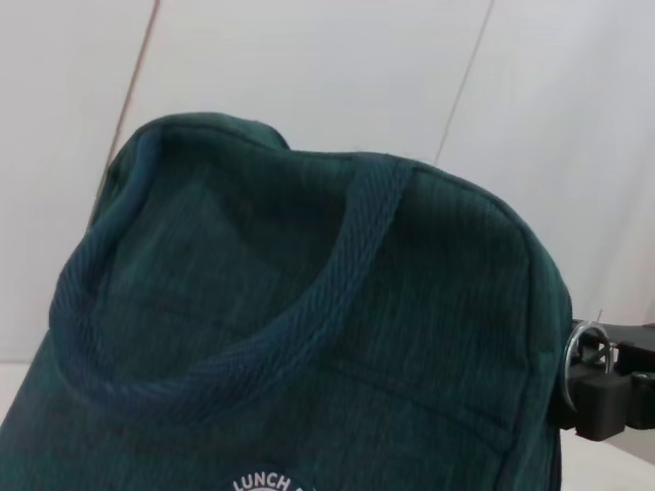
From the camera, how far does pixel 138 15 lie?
40.9 centimetres

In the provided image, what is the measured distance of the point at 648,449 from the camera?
132.0 centimetres

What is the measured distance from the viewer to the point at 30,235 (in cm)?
40.0

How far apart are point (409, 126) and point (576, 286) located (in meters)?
0.627

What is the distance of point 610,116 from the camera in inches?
39.92

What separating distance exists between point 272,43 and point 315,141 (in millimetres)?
99

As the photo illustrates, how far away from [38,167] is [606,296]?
1.144 metres

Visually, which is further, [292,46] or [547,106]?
[547,106]

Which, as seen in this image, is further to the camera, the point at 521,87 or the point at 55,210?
the point at 521,87

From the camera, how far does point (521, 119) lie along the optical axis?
32.17 inches

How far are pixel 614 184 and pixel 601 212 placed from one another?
0.183 ft

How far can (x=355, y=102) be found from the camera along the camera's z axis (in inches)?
22.93

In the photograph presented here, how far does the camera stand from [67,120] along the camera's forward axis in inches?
15.56

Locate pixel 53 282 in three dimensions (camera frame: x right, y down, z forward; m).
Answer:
(-0.177, 0.023, 0.417)

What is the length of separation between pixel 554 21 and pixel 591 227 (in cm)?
42.1

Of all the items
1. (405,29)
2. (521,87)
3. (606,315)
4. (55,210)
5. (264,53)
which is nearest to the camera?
(55,210)

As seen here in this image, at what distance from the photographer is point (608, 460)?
2.271 ft

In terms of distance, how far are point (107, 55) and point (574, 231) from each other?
0.856m

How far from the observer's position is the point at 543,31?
79.3 centimetres

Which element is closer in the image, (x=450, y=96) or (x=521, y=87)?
(x=450, y=96)

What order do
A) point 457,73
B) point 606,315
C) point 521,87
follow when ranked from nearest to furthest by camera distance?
point 457,73 < point 521,87 < point 606,315

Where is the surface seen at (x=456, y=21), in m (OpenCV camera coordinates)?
(0.143, -0.238, 0.659)

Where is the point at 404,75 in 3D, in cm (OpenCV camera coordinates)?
(8.4, -17.3, 62.3)
